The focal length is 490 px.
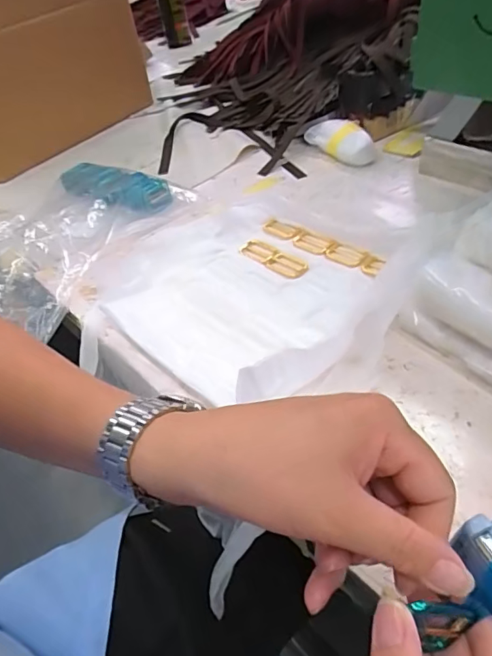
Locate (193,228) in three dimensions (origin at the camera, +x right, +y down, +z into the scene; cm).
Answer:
(-6.4, -12.2, 60.4)

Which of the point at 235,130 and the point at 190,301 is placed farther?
the point at 235,130

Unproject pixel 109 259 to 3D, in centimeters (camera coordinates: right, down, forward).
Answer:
(-14.9, -7.4, 53.6)

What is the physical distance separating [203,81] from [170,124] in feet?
0.771

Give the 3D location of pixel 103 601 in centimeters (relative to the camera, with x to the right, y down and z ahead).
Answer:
(-11.6, 22.2, 38.6)

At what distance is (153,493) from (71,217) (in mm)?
462

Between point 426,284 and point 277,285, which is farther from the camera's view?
point 277,285

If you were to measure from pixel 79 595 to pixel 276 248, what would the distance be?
1.319 ft

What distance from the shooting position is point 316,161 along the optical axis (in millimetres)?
739

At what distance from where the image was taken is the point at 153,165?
80.3cm

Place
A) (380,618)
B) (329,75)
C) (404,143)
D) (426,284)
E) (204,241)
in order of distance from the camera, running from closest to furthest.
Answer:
(380,618)
(426,284)
(204,241)
(404,143)
(329,75)

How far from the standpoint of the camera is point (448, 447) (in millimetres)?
366

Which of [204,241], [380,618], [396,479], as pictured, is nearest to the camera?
[380,618]

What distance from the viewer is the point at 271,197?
65.9cm

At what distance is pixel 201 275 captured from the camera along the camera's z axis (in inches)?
21.52

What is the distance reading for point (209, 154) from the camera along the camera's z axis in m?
0.802

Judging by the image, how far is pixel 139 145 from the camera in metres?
0.860

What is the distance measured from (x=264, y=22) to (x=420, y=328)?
0.869 meters

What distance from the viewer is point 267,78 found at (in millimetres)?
957

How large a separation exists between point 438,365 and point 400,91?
493 mm

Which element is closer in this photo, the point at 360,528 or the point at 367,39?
the point at 360,528

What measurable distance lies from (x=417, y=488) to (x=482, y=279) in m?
0.233

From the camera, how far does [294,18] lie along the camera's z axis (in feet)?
3.231
